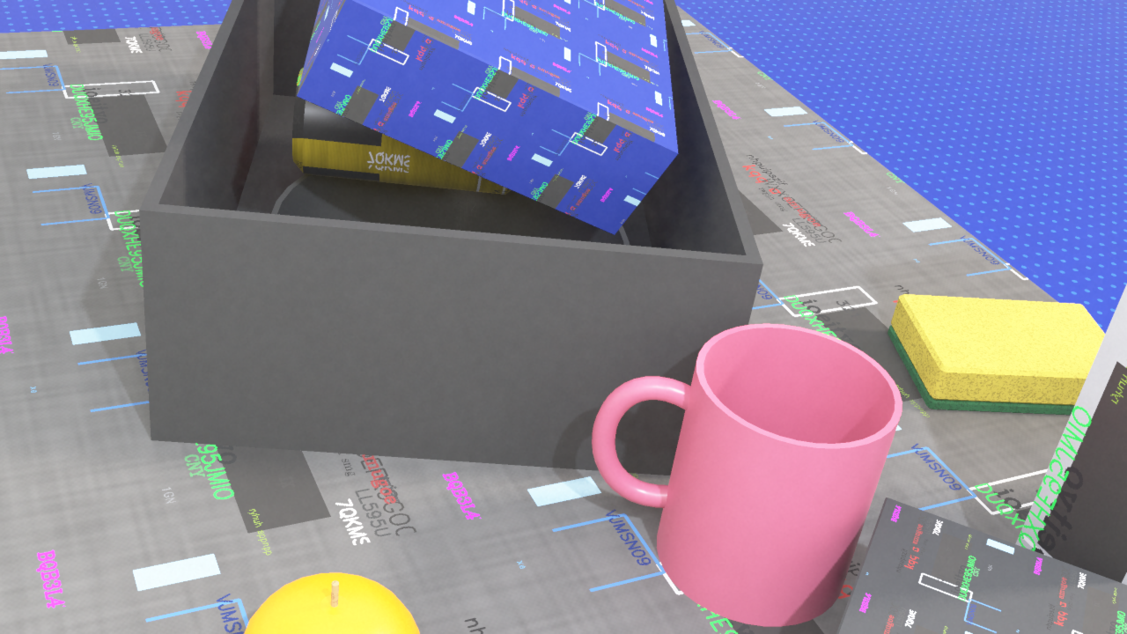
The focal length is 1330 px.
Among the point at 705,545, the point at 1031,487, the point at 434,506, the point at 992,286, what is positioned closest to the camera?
the point at 705,545

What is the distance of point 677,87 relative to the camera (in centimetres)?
76.4

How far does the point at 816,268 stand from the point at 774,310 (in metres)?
0.064

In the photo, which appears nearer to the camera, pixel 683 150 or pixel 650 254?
pixel 650 254

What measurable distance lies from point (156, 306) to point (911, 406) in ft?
1.274

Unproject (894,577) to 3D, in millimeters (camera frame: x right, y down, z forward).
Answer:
(126, 99, 506)

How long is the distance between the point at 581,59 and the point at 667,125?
0.168 feet

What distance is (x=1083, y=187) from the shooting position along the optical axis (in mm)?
3025

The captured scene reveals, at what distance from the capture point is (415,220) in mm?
759

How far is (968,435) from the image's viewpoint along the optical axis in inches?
27.18

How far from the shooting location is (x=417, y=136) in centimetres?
61.3

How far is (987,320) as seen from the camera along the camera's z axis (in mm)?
736

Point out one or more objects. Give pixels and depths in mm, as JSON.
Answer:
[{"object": "mug", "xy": [755, 486], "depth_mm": 520}]

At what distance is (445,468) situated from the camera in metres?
0.615

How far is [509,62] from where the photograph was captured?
59.4 cm

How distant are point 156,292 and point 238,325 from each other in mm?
36

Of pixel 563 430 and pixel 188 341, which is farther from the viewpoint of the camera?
pixel 563 430

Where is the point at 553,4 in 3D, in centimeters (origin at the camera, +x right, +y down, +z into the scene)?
(-0.5, -15.2, 64.9)
